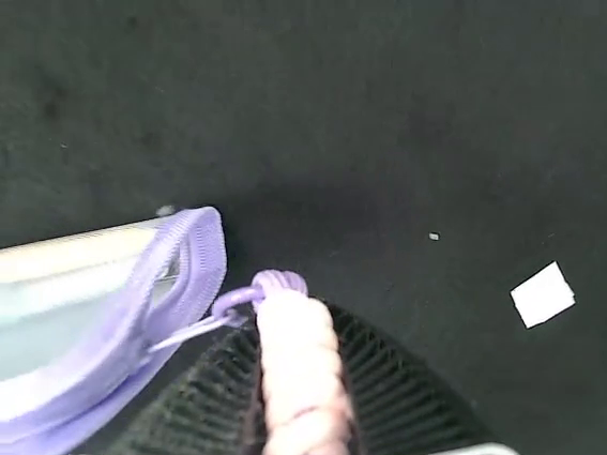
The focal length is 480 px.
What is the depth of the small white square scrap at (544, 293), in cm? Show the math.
True size ~ 2.6 cm
Endpoints: (516, 308), (568, 281)
Size in the image = sqrt((568 - 516)**2 + (308 - 281)**2) = 59 px
Depth = focal length * true size / size in the image = 480 * 2.6 / 59 = 21.2 cm
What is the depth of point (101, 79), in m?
0.190
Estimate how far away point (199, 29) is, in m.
0.186
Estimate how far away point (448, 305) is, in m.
0.227
